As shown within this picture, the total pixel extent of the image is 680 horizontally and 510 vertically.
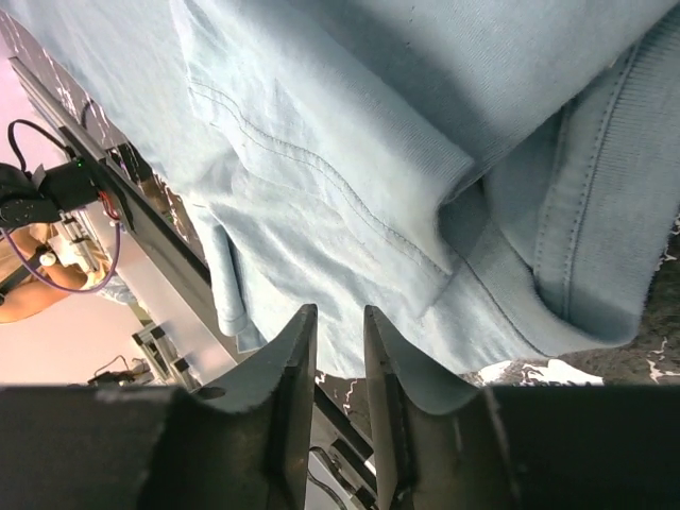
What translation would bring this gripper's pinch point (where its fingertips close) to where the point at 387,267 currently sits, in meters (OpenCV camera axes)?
(0.021, -0.016, 0.035)

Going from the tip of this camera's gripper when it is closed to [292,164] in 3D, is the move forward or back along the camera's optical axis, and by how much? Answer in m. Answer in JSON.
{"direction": "forward", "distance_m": 0.045}

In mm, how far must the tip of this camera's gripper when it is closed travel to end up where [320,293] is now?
105

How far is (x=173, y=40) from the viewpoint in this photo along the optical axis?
0.237m

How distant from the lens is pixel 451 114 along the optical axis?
0.395ft

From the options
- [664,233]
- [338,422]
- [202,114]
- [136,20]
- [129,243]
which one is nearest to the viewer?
[664,233]

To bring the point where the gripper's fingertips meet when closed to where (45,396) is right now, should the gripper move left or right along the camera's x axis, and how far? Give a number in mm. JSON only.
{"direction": "left", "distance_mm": 23}

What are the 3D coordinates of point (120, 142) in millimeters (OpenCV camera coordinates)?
(-239, -125, 441)

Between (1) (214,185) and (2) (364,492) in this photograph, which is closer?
(1) (214,185)

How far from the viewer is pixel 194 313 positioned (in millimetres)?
577

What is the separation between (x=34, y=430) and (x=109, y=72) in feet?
1.298

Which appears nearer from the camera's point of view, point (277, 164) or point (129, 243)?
point (277, 164)

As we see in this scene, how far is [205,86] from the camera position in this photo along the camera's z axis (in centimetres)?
22.1

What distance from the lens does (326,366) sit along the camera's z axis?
0.299 meters

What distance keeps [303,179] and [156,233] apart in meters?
0.387

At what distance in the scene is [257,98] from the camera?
0.190m

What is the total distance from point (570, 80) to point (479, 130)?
1.03 inches

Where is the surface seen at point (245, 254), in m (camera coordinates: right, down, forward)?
(-0.063, -0.003, 0.266)

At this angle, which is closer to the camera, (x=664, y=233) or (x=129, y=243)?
(x=664, y=233)

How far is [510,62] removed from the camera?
0.332 feet

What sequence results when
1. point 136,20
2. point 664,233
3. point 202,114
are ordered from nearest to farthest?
1. point 664,233
2. point 202,114
3. point 136,20

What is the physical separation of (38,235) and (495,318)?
1713mm

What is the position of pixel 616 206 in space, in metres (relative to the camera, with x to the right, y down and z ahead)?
(0.071, -0.014, 0.108)

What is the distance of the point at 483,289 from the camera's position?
15.5 centimetres

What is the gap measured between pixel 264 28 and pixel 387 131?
54 millimetres

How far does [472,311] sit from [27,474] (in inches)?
6.04

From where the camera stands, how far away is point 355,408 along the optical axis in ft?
1.058
